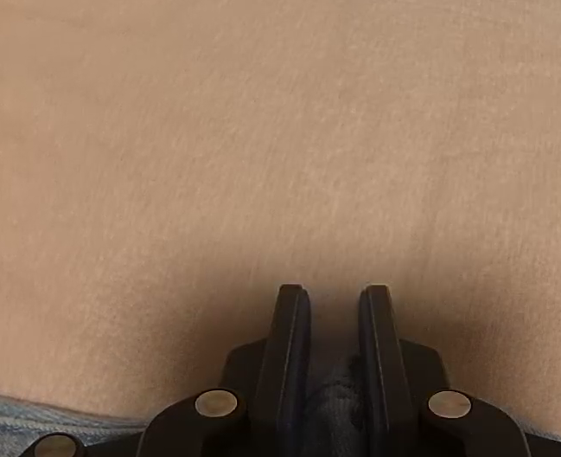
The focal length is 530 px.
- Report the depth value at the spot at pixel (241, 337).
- 114 millimeters
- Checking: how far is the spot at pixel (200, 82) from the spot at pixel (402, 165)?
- 61 millimeters
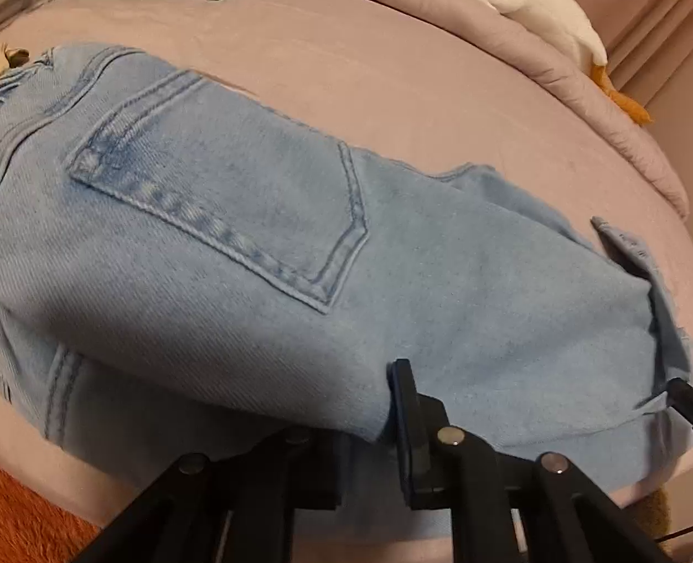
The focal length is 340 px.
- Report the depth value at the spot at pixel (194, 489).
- 58 millimeters
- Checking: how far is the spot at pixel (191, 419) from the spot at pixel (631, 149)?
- 906 millimeters
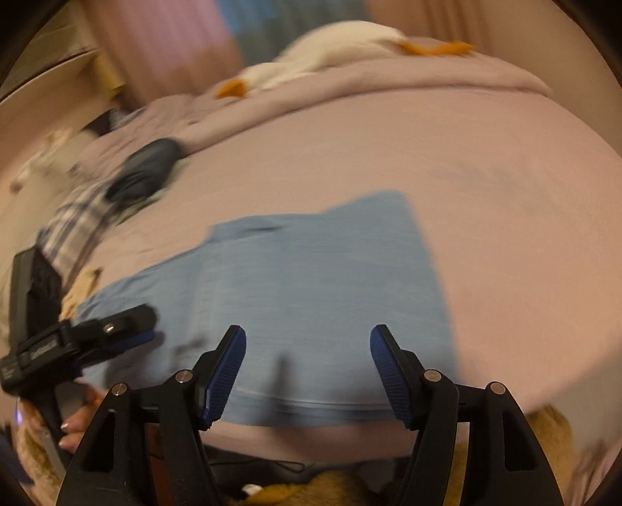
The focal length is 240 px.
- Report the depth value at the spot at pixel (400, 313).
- 164 millimeters
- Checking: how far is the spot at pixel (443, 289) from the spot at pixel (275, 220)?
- 175 millimeters
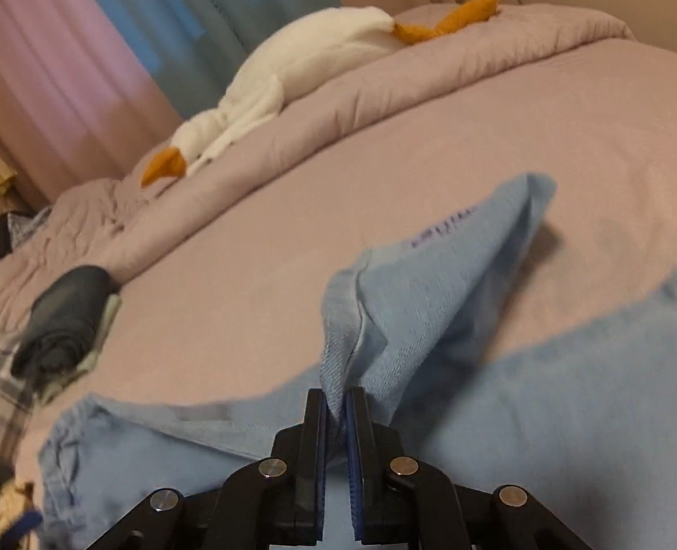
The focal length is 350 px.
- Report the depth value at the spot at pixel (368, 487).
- 69 millimeters
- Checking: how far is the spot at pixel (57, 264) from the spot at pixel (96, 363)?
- 586 millimeters
